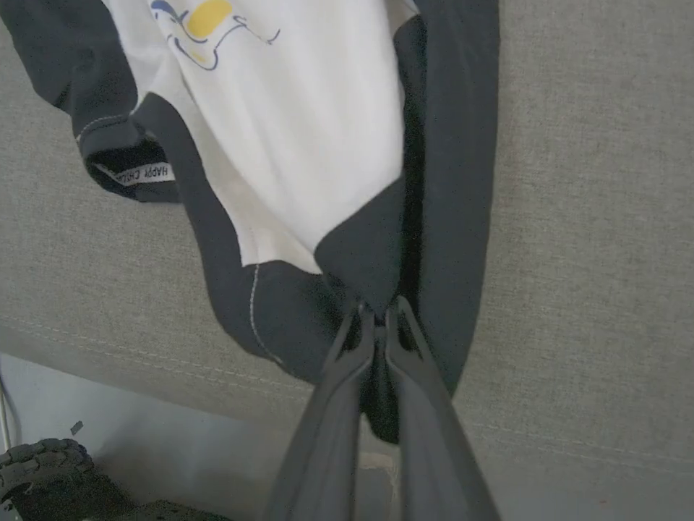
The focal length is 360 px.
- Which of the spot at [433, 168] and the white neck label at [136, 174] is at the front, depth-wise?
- The spot at [433, 168].
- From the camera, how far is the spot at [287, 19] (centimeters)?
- 15.1 cm.
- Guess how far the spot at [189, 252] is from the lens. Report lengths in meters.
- 0.195 m.
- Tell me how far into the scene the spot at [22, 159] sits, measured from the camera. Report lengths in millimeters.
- 223 mm.
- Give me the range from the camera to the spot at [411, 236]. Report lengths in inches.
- 5.4 in.
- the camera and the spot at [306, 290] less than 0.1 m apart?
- No.
